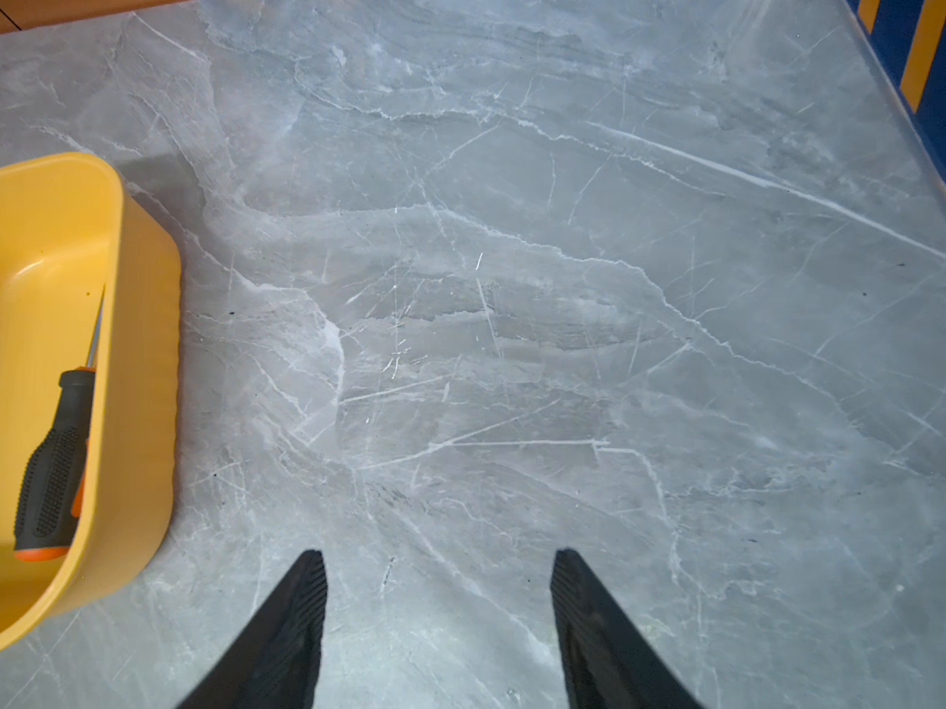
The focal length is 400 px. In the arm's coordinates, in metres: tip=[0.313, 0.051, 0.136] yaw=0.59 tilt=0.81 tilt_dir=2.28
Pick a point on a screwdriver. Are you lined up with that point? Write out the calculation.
Screwdriver: pixel (47, 515)
Going straight down, the gripper lands at: (473, 529)
Gap right in the image ≈ -0.221 m
Gap up in the image ≈ 0.007 m
Image right, in the arm's axes = (cos(yaw), sin(yaw)) = (cos(0.59), sin(0.59)) = (0.831, 0.556)
Image up, in the arm's axes = (-sin(yaw), cos(yaw)) = (-0.556, 0.831)
Move = gap right × image right + gap up × image up = -0.221 × (0.831, 0.556) + 0.007 × (-0.556, 0.831) = (-0.188, -0.117) m
Goal = tip + move = (0.313, 0.051) + (-0.188, -0.117) = (0.125, -0.066) m
Length of the move = √((-0.188)² + (-0.117)²) = 0.221 m
Lined up (within 0.02 m)? 0.221 ≥ 0.02, so no
